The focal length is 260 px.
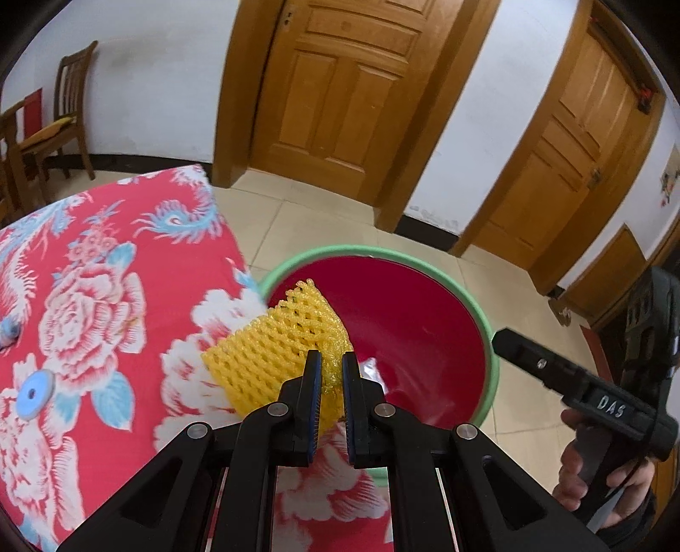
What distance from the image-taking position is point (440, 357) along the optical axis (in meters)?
0.314

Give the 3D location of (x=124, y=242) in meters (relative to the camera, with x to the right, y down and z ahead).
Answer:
(-0.196, -0.045, 0.184)

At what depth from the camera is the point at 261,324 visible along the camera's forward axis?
0.147 metres

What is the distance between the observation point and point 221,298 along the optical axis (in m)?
0.180

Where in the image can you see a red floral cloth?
(97,306)

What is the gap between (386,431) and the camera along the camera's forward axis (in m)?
0.070

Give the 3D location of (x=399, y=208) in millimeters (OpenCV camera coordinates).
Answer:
(319, -404, 1217)

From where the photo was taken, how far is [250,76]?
0.885m

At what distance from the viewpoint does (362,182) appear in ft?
4.483

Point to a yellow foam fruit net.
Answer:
(272,344)

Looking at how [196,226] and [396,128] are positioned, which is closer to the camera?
[196,226]

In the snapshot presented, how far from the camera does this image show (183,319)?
160 millimetres

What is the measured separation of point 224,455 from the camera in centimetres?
6.1

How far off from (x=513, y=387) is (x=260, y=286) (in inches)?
46.03

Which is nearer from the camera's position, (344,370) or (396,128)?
(344,370)

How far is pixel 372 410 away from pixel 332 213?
4.240 feet

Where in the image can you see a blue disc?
(31, 393)

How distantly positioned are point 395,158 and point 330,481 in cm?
139.5

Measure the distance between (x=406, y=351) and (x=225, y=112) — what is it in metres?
1.202

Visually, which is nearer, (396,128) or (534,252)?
(396,128)
